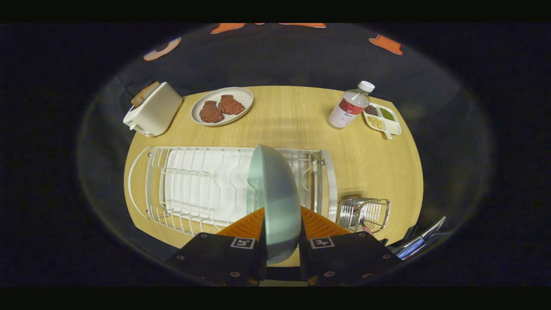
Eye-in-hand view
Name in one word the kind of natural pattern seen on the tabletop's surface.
Woodgrain
Depth reading at the bottle at x=349, y=106?
The bottle at x=349, y=106 sits about 24.6 cm away.
Say which is more distant from the camera: the basket at x=363, y=213 or the surface at x=270, y=97.
It's the surface at x=270, y=97.
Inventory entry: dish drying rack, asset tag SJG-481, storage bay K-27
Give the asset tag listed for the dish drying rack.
The asset tag listed for the dish drying rack is SJG-481.
Which of the surface at x=375, y=168 and the surface at x=340, y=88 is the camera farther from?
Looks like the surface at x=340, y=88.
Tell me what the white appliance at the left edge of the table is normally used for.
It is normally used for toasting slices of bread.
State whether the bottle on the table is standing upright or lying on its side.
The bottle is standing upright.
